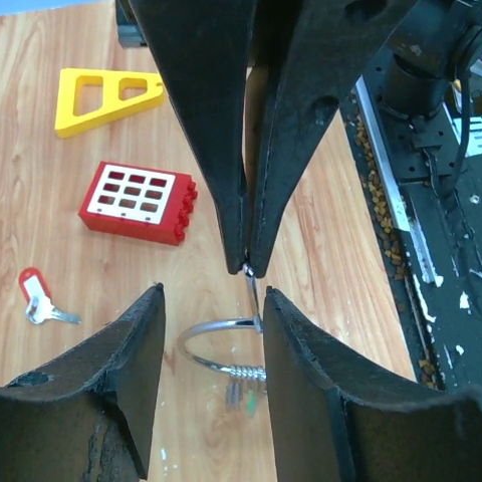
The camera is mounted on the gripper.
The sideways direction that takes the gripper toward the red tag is left.
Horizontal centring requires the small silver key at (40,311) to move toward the right.
